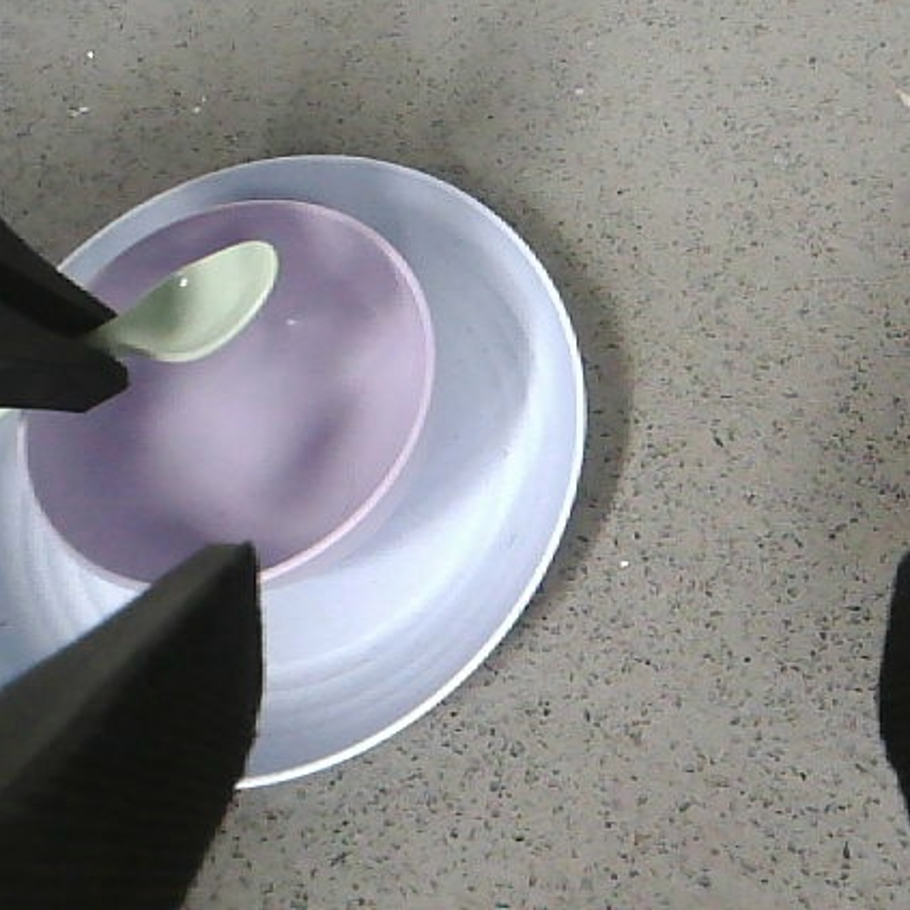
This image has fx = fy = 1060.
To aim the arm at the plate at (x=375, y=631), jog it 0.066 m left and 0.135 m down.
Along the gripper's pointing direction, the plate at (x=375, y=631) lies ahead of the fingertips by 0.189 m.
Of the spoon at (x=203, y=306) and the bowl at (x=274, y=442), the manipulator's fingertips sit nearer to the spoon.
